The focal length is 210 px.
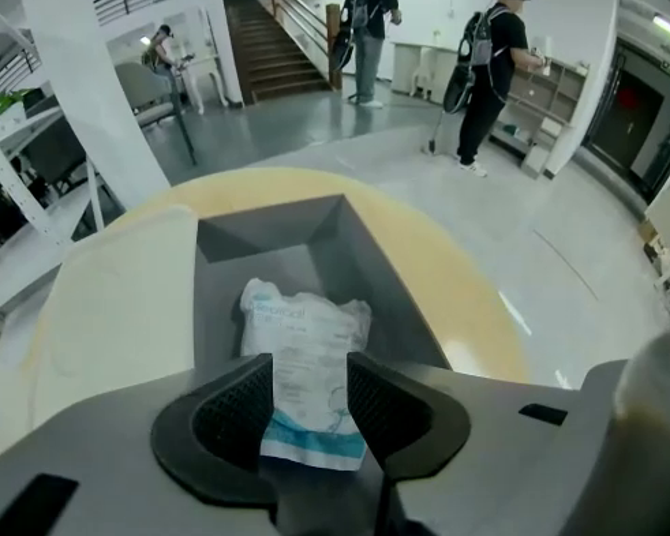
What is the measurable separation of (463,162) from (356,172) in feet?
3.70

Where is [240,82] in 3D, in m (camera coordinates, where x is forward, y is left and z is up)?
(1.763, 1.066, 2.248)

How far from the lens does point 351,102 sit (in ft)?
6.38

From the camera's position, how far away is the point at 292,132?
1.40m

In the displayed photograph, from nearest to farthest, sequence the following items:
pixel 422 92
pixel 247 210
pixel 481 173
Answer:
1. pixel 247 210
2. pixel 481 173
3. pixel 422 92

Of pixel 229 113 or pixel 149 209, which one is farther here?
pixel 229 113

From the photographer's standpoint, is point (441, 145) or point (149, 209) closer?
point (149, 209)

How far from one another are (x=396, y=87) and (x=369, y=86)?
3.876ft

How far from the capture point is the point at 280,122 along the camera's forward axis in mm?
1558

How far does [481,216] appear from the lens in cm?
132.9

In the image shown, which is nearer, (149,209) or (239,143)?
(149,209)

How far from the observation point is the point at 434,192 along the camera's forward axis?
56.35 inches

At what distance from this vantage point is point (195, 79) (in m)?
1.67

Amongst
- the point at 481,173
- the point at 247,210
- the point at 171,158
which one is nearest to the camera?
the point at 247,210

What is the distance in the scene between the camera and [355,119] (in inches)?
63.00

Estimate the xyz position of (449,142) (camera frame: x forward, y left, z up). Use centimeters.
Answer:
(184.2, -123.9, 128.0)

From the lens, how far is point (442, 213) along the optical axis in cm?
131.3

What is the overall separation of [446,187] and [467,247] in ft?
1.97

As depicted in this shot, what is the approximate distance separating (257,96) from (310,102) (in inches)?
33.81

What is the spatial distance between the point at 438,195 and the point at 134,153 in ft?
6.21

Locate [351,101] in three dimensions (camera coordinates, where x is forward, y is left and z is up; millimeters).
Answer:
(1976, -245, 1910)

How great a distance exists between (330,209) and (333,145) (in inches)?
51.35

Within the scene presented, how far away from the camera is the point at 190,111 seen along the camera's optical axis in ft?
7.21
